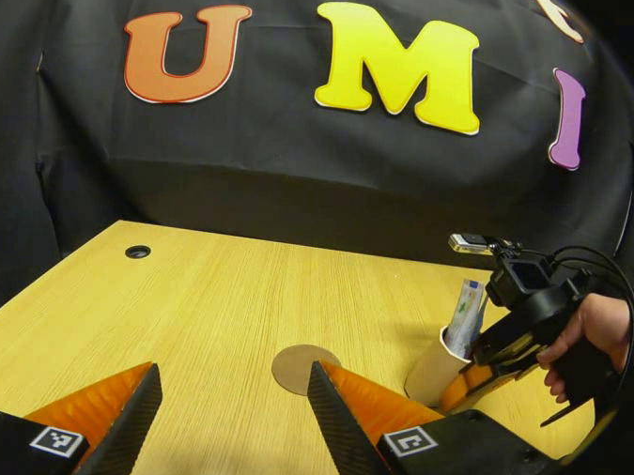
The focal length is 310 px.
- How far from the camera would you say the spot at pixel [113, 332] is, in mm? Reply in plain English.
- The z-distance from the camera to the spot at pixel [113, 332] is 304 millimetres.
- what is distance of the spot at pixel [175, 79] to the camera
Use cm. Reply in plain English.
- Measured from the camera, the spot at pixel [175, 79] is 48.2 centimetres away.
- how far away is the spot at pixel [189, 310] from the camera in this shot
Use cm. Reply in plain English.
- The range from the camera to the spot at pixel [189, 310] is 38.5 centimetres.
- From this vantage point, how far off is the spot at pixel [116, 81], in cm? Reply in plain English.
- The z-distance from the camera to the spot at pixel [116, 81] is 46.4 centimetres.
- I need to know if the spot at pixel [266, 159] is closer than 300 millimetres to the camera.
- No
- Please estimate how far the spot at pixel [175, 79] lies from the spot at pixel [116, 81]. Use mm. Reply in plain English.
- The estimated distance from the spot at pixel [116, 81] to the spot at pixel [175, 79] is 145 millimetres.
